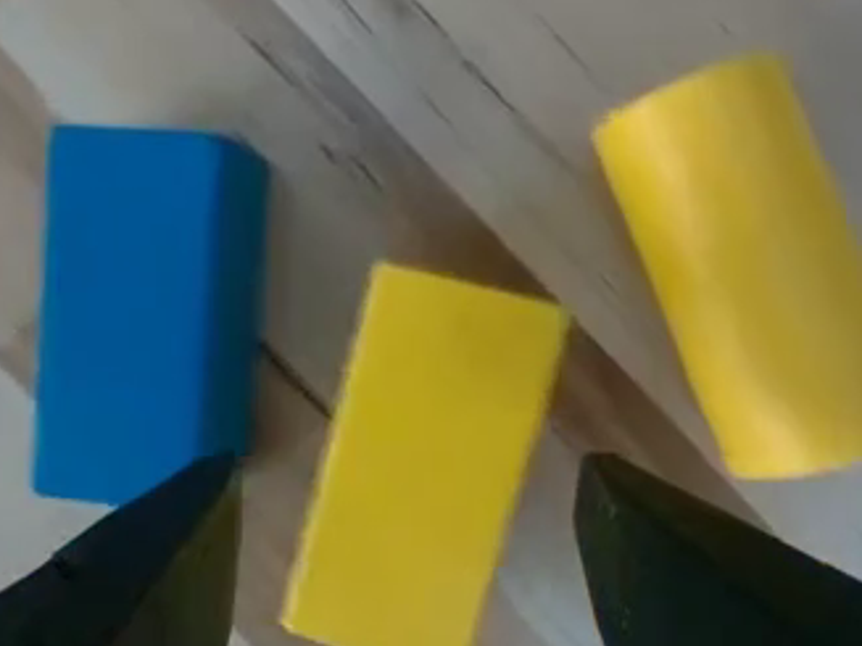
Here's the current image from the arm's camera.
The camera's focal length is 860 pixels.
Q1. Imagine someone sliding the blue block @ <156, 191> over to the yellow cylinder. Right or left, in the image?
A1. right

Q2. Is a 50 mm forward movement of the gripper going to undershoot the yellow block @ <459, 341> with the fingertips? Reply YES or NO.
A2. NO

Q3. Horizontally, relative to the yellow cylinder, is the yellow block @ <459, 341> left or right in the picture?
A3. left

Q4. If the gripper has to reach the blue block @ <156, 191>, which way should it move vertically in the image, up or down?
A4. up

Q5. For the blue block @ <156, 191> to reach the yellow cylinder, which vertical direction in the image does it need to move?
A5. down

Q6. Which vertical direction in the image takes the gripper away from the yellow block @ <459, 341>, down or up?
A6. down

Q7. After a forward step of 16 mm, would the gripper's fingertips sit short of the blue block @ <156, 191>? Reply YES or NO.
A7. YES

